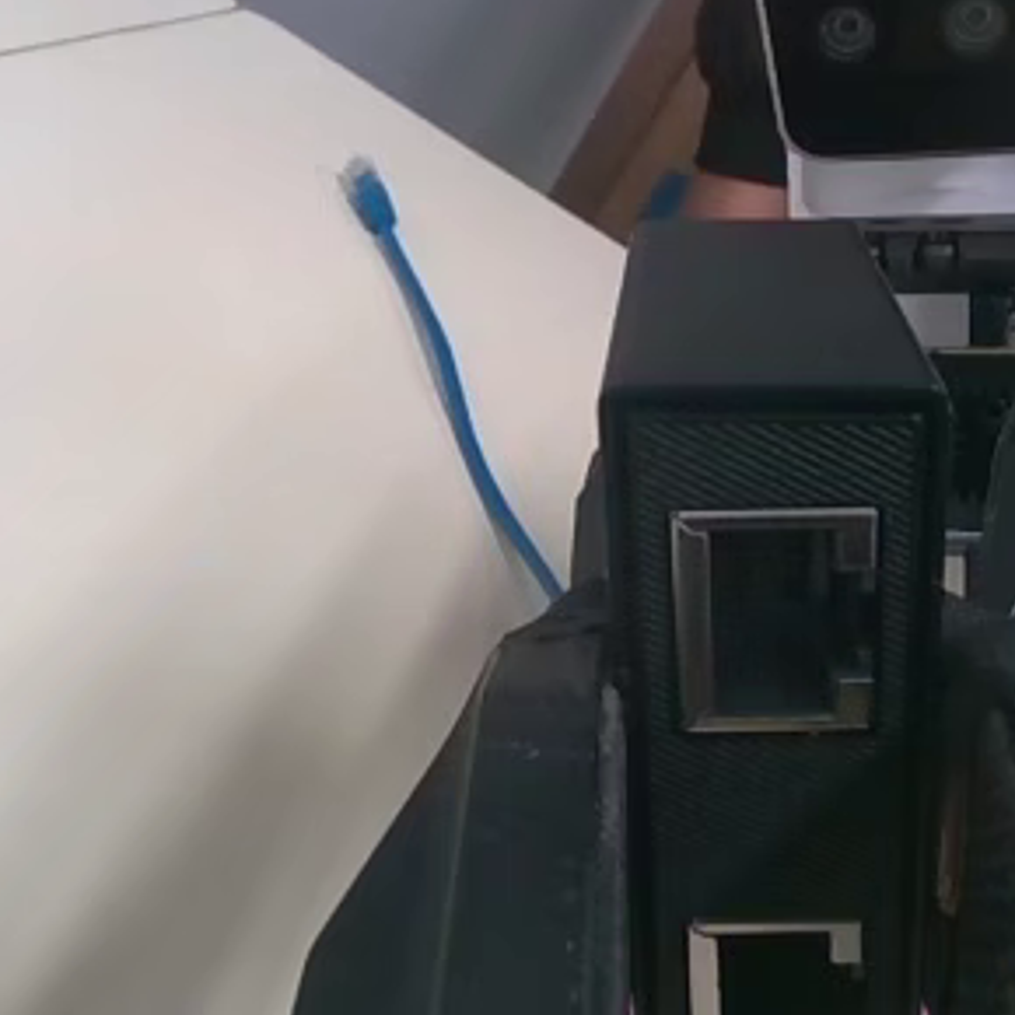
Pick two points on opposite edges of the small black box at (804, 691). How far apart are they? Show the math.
Physical size ≈ 1.9 cm
Edges: (621, 691), (936, 691)
Size in pixels = 936 - 621 = 315 px
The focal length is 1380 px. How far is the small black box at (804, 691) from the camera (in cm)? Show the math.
Distance = focal length * physical size / size in pixels = 1380 * 1.9 / 315 = 8.3 cm
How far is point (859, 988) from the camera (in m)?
0.088
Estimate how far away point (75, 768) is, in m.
0.251
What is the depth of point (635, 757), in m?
0.086
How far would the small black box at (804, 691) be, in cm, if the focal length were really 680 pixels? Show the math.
Distance = focal length * physical size / size in pixels = 680 * 1.9 / 315 = 4.1 cm
